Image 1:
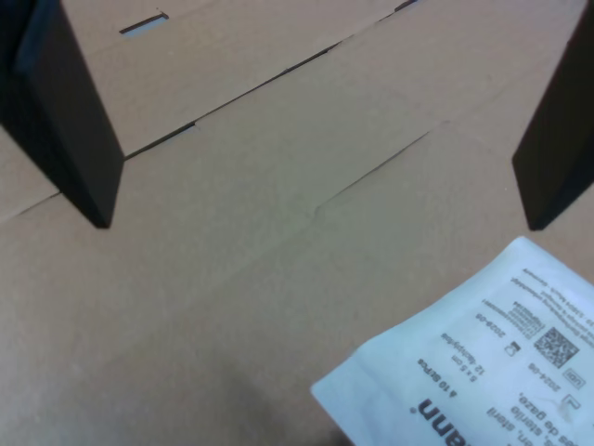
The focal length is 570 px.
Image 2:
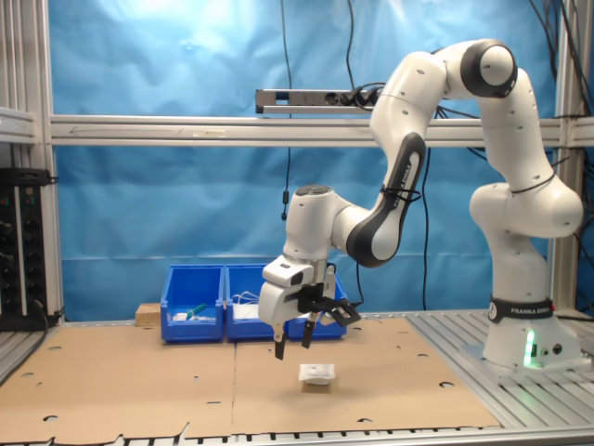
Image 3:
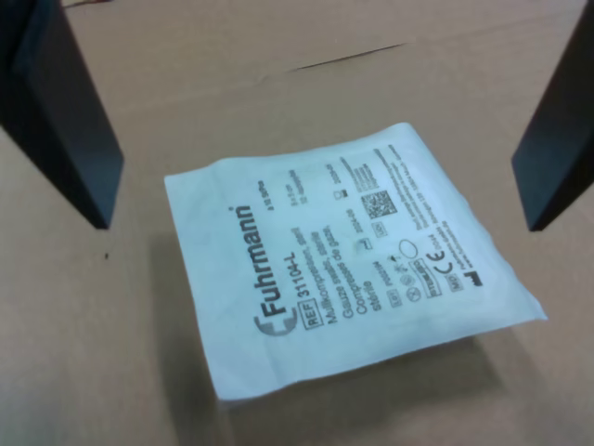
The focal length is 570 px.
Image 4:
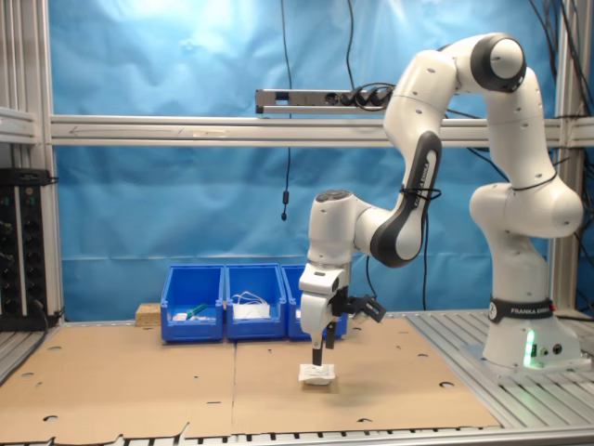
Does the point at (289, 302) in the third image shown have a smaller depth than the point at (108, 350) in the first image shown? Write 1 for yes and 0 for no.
1
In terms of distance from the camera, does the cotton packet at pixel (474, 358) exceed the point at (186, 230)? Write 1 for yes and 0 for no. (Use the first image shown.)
0
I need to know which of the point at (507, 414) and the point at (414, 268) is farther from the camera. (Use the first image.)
The point at (414, 268).
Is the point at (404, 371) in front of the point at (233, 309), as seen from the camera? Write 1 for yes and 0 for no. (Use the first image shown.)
1
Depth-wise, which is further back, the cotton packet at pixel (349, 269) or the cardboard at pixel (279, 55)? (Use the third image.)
The cardboard.
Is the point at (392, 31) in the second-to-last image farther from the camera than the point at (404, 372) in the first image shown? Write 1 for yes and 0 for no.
1
